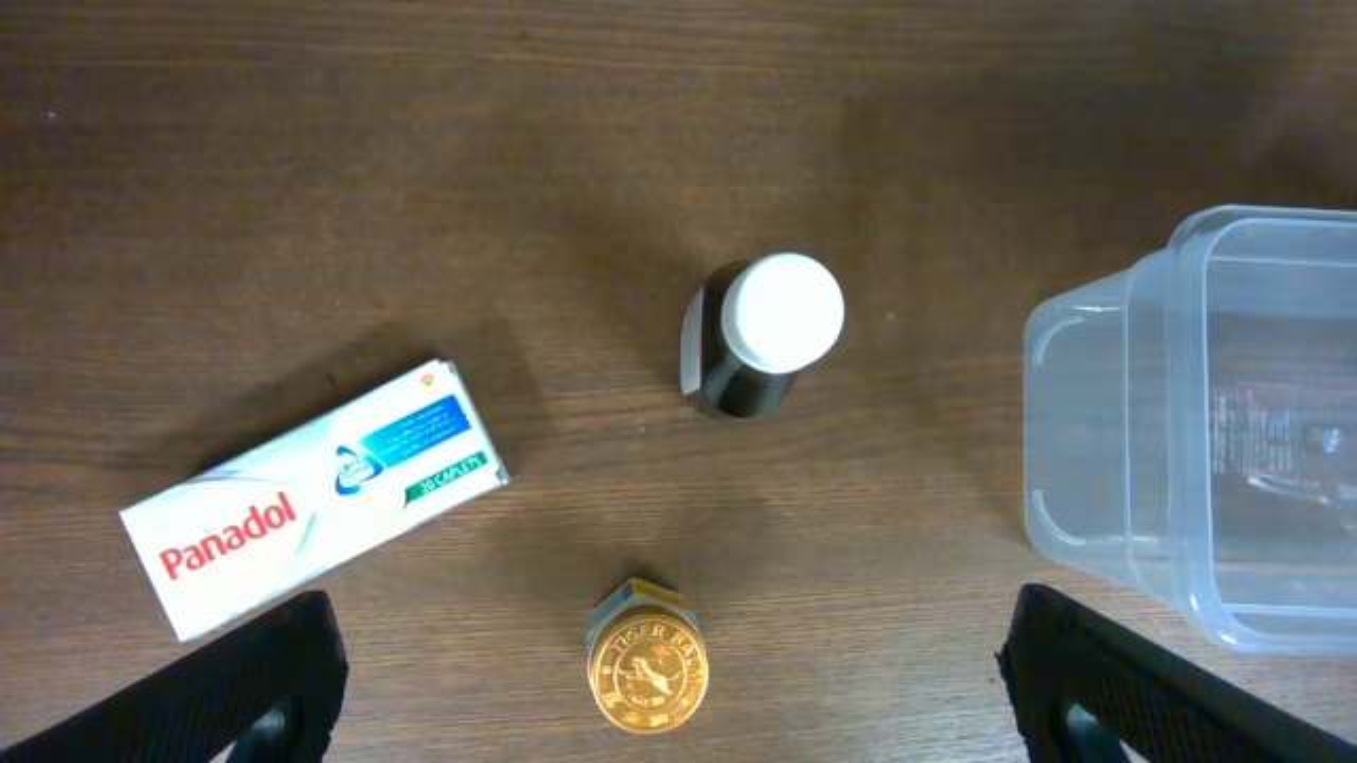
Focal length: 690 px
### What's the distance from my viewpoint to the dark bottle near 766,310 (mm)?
179 mm

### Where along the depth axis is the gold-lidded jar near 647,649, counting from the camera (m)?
0.225 m

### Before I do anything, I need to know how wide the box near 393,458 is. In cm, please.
4.8 cm

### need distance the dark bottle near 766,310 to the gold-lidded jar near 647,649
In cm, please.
12.1 cm

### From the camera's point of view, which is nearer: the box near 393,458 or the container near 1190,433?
the container

